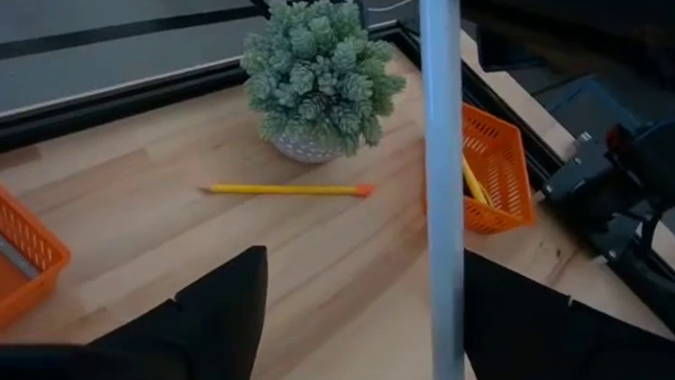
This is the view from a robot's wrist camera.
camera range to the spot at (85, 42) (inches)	57.2
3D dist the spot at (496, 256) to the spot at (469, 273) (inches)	16.3
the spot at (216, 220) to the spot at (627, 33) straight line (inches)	13.1
